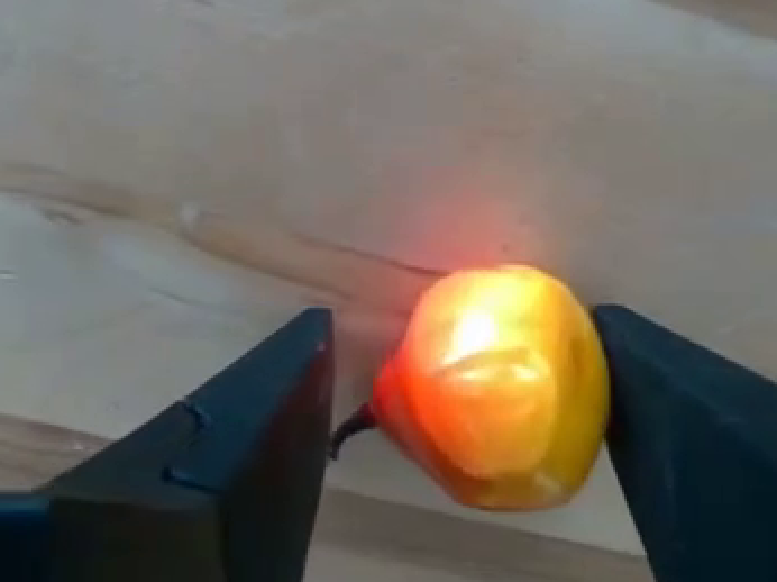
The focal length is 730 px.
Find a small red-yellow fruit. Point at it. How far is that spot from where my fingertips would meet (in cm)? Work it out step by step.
Where the fingertips would meet: pixel (475, 331), depth ≈ 10.9 cm
Small red-yellow fruit: pixel (492, 383), depth ≈ 7.9 cm
Ahead = object depth − fingertip depth = 7.9 − 10.9 = -3.0 cm
Right of the fingertips ≈ -0.1 cm
Down from the fingertips ≈ 0.0 cm
Straight-line distance = √(ahead² + right² + down²) = √((-3.0)² + (-0.1)² + 0.0²) = 3.0 cm
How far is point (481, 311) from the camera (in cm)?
8.3
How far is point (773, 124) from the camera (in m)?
0.094
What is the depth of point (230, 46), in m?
0.090
